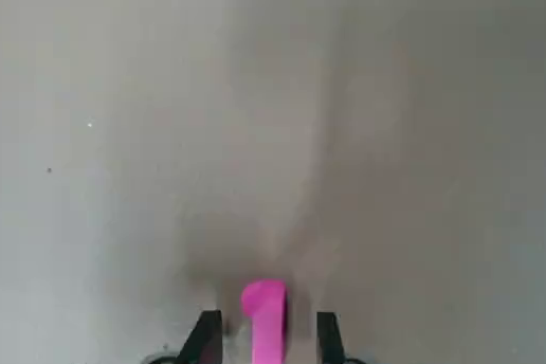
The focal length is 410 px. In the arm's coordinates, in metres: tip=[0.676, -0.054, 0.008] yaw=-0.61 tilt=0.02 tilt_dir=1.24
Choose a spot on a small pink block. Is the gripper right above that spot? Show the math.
Small pink block: at (262, 298)
Where the gripper would land: (270, 332)
Offset right in the picture ~ -0.002 m
Offset up in the picture ~ 0.013 m
Picture right, in the arm's axes = (cos(yaw), sin(yaw)) = (cos(-0.61), sin(-0.61)) = (0.820, -0.573)
Picture up, in the arm's axes = (-sin(yaw), cos(yaw)) = (0.573, 0.820)
Move = offset right * picture right + offset up * picture up = -0.002 * (0.820, -0.573) + 0.013 * (0.573, 0.820) = (0.006, 0.012) m
New position = tip + move = (0.676, -0.054) + (0.006, 0.012) = (0.682, -0.042) m
Length of the move = sqrt(0.006**2 + 0.012**2) = 0.013 m
Lined up (within 0.02 m)? 0.013 < 0.02, so yes
